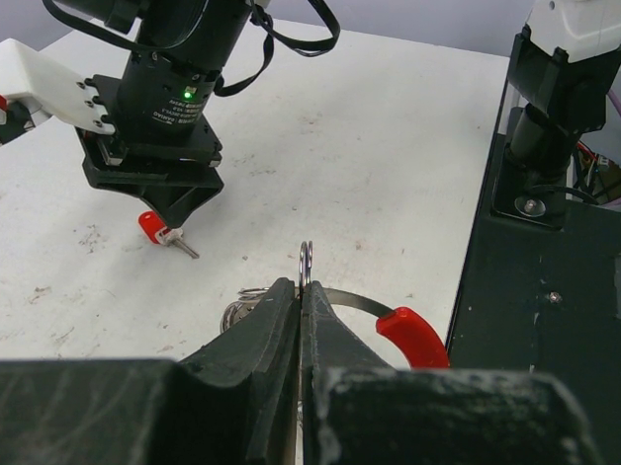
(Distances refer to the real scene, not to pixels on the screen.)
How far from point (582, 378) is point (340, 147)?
335 millimetres.
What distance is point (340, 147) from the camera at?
513 millimetres.
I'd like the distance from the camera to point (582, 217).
429 millimetres.
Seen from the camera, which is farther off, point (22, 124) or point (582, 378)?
Point (582, 378).
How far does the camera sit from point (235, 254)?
412 millimetres.
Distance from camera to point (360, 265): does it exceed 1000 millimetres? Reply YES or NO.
NO.
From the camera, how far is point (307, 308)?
114 millimetres.
